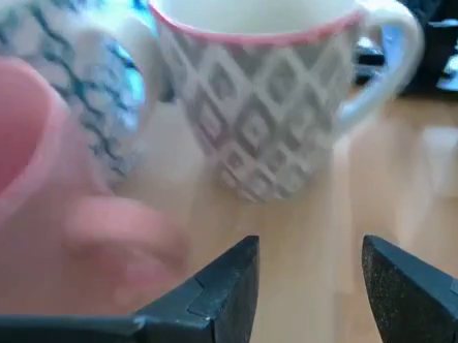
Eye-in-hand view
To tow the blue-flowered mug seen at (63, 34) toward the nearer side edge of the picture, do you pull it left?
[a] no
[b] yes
b
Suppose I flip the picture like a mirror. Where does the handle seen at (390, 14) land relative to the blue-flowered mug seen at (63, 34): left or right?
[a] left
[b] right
a
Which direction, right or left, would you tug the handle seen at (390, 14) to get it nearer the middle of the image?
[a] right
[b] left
b
